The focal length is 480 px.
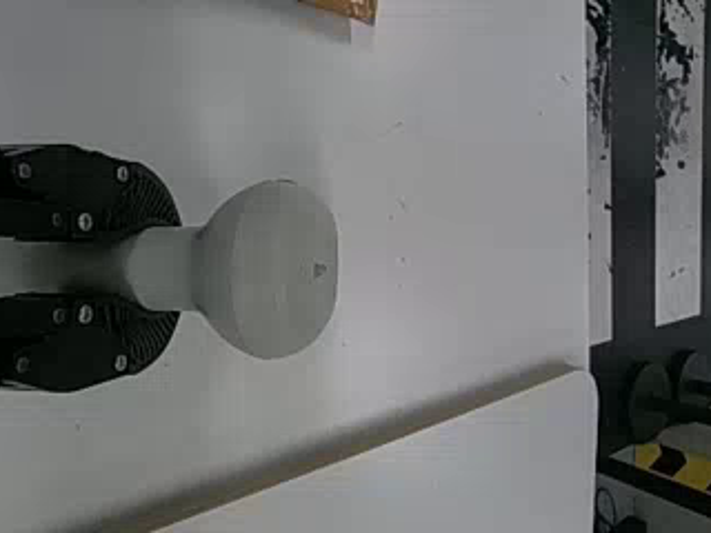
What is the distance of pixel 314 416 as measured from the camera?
11.48 inches

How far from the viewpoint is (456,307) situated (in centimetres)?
35.5

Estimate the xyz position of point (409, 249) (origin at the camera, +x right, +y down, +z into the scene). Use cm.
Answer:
(3.6, -1.1, 32.9)

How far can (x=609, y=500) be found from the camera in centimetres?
191.3

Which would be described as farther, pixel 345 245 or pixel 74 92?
pixel 345 245

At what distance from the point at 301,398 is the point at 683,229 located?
2376 mm

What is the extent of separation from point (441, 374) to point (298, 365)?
0.382 ft

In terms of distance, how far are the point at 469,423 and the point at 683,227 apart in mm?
2271

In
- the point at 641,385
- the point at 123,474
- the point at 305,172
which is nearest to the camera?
the point at 123,474

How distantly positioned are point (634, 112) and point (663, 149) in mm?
259

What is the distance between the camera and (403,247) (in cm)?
32.5

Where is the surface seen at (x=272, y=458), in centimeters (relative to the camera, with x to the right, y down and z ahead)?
(-4.8, 11.1, 27.7)

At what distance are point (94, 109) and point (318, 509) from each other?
242 millimetres

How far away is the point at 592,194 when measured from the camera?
5.777ft

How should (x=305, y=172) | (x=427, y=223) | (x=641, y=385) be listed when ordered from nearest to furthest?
(x=305, y=172) → (x=427, y=223) → (x=641, y=385)

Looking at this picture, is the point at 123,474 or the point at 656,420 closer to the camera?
the point at 123,474

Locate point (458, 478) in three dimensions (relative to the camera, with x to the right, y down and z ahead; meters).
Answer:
(0.071, 0.148, 0.339)

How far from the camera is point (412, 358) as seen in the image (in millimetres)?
333

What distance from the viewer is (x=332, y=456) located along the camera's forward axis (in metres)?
0.289

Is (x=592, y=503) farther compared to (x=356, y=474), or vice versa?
(x=592, y=503)

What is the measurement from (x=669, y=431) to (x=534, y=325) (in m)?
2.074

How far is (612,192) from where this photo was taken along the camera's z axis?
6.012ft

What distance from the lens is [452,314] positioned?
354 mm
